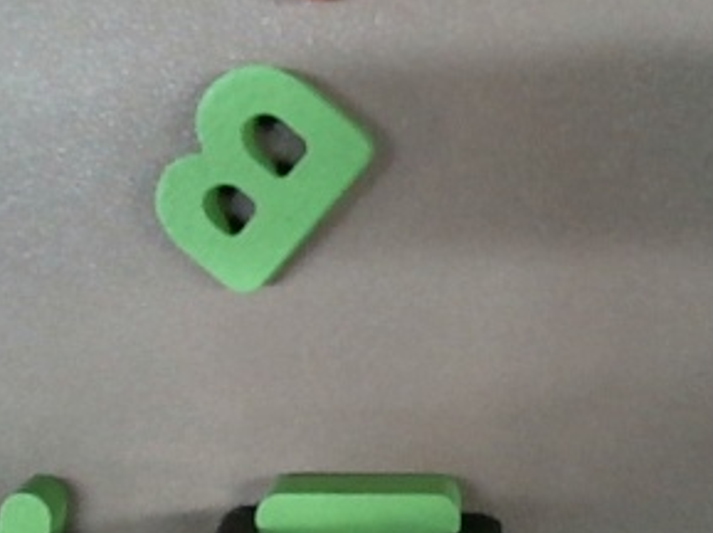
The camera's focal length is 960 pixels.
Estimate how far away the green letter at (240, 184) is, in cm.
15.0
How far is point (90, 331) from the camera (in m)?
0.156
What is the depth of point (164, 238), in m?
0.154
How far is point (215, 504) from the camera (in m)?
0.159
